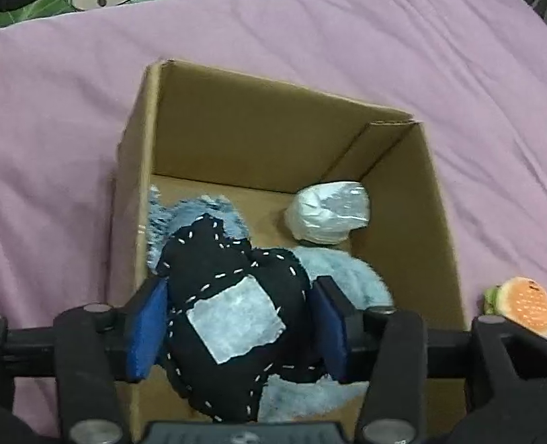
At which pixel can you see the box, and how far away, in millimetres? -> <282, 137>, 272 mm
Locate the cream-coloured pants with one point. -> The camera can't see the cream-coloured pants from here.
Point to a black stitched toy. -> <232, 312>
